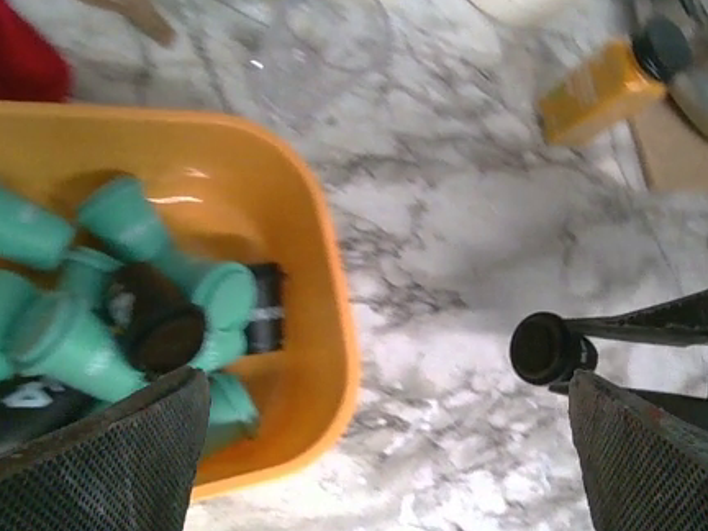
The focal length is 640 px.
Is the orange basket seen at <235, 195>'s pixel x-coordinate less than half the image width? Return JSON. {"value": "yes"}
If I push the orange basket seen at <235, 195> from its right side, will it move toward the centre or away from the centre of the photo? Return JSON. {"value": "away from the centre"}
